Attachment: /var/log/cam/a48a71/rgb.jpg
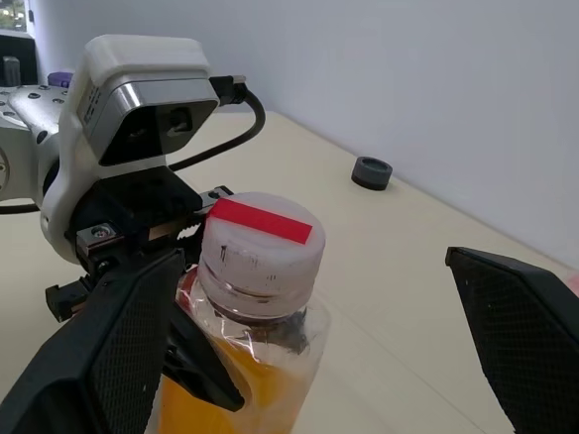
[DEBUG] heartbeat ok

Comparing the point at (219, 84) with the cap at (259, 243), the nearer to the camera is the cap at (259, 243).
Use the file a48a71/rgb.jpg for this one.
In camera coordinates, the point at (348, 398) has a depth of 28.0 centimetres.
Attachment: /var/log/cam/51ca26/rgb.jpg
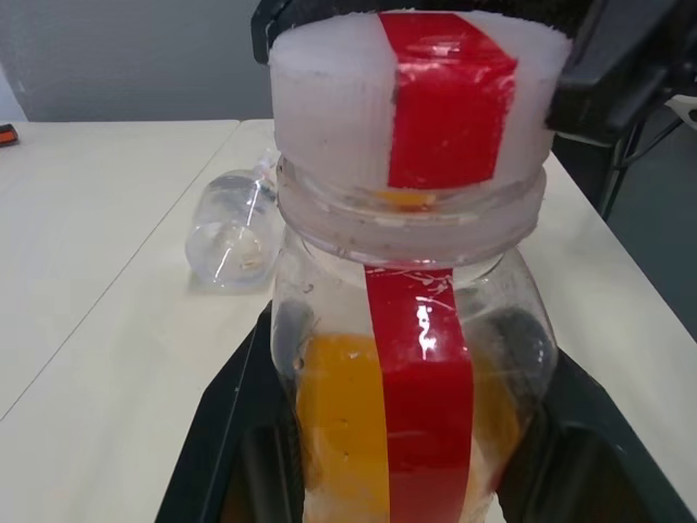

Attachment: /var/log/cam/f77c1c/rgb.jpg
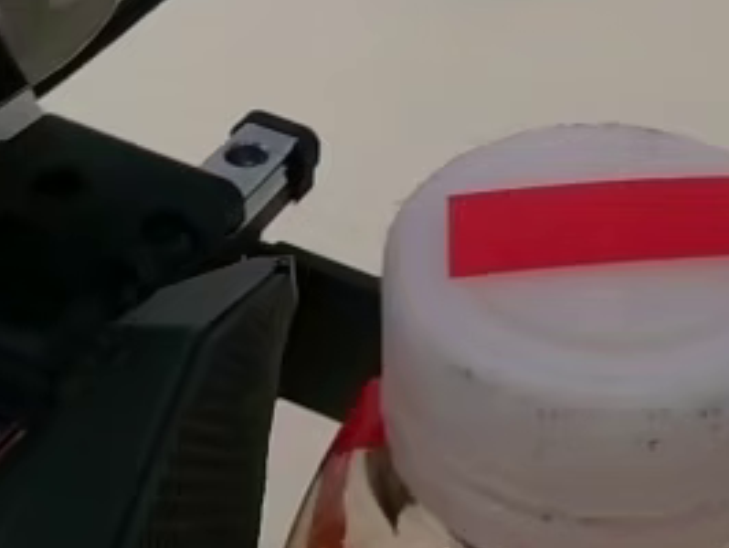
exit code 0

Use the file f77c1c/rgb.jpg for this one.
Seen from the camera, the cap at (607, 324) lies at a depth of 9.3 centimetres.
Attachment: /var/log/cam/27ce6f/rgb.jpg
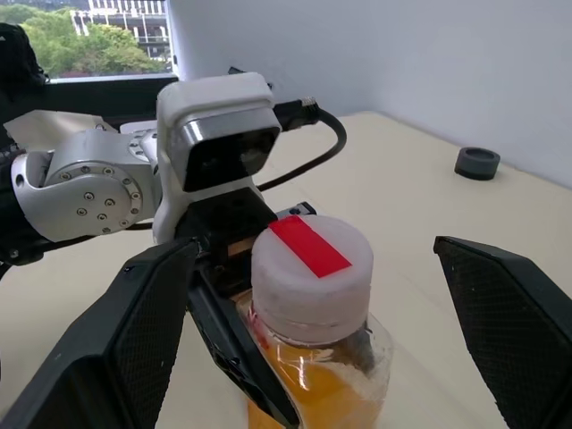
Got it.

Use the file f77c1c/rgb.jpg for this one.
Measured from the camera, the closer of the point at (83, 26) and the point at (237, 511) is the point at (237, 511).
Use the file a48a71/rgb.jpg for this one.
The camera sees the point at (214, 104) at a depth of 14.6 centimetres.
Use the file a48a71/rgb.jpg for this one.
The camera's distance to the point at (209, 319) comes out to 12.0 centimetres.
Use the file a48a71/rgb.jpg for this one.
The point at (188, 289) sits 13.3 centimetres from the camera.
